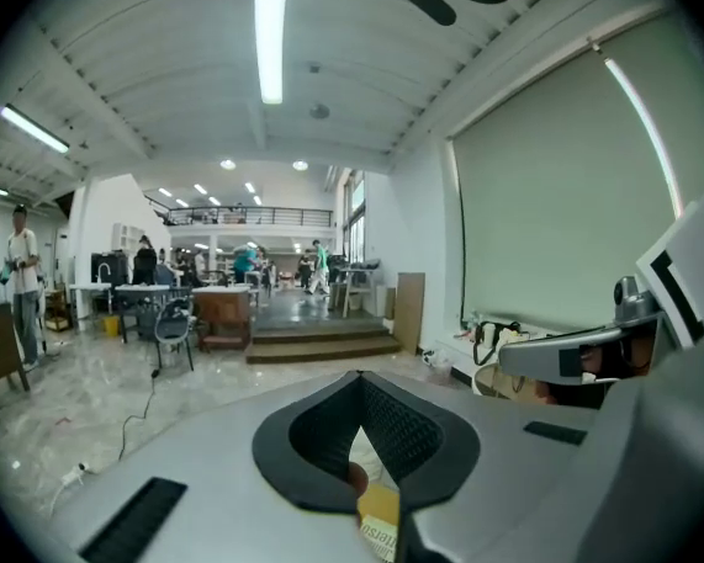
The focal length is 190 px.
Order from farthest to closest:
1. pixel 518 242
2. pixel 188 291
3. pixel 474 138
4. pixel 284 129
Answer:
pixel 188 291 > pixel 284 129 > pixel 474 138 > pixel 518 242

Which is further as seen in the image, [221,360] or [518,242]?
[221,360]

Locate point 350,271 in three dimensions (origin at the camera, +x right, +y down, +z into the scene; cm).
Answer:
(-1.9, -14.4, 270.0)

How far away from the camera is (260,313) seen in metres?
2.985

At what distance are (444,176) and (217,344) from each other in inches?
125.60

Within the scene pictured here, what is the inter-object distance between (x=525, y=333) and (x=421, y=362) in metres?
1.134

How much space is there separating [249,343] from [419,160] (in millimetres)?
3090

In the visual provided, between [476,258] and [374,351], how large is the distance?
1.495 m

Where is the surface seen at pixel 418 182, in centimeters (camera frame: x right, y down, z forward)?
(80.8, -120.7, 202.6)

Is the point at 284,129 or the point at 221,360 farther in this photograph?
the point at 284,129

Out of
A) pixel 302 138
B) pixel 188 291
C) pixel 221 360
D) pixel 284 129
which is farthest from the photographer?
pixel 188 291

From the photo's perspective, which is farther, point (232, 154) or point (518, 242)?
point (232, 154)

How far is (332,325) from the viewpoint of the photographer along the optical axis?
2566 mm

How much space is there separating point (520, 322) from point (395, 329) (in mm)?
1640

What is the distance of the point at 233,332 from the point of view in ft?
7.135

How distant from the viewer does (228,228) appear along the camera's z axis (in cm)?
423.7

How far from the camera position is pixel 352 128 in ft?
6.529

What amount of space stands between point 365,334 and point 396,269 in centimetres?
103.5

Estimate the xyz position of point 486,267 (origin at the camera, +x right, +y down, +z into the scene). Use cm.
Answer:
(120.2, -11.8, 144.0)

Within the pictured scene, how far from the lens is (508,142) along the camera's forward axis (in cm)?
103.0

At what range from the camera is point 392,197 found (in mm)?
2714

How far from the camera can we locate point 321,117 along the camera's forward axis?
1.420m

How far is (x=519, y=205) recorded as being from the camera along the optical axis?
107.3 centimetres
